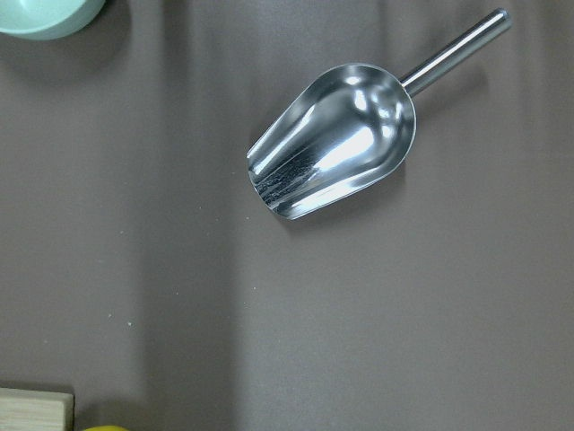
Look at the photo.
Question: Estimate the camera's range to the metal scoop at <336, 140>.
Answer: 345 mm

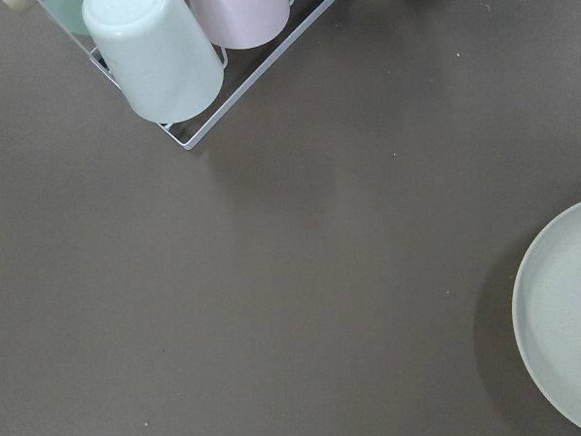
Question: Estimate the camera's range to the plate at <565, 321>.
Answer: 374 mm

